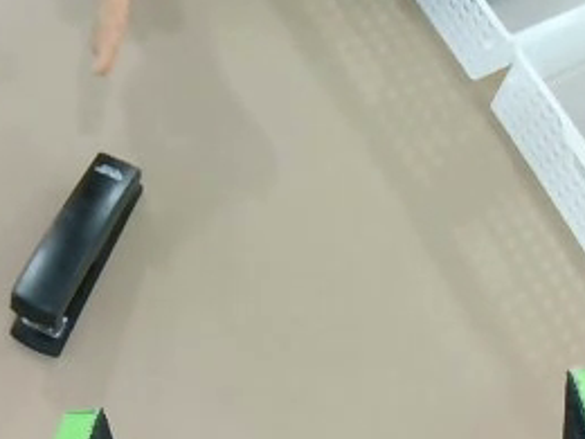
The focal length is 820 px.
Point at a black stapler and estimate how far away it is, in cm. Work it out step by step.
Pixel: (77, 255)
Opposite edges: (25, 343), (118, 160)
Span in the image = sqrt((118 - 25)**2 + (343 - 160)**2) = 205 px
True span ~ 11.9 cm
Distance = focal length * true span / span in the image = 820 * 11.9 / 205 = 47.6 cm
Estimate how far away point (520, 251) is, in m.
0.54
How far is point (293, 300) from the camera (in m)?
0.50
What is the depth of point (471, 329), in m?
0.51
